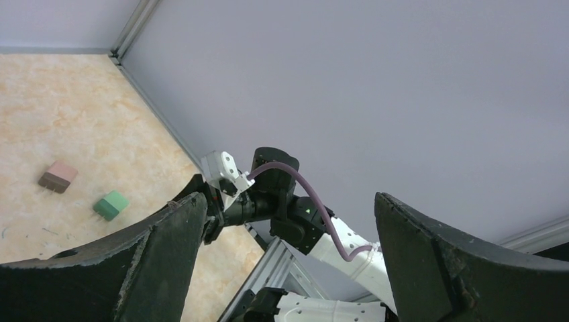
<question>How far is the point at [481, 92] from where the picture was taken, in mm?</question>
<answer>597 mm</answer>
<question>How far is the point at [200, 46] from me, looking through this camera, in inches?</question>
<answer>30.3 in</answer>
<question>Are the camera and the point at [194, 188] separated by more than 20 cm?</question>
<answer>yep</answer>
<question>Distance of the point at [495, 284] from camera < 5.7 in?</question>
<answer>yep</answer>
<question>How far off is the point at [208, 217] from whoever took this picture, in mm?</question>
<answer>383 mm</answer>
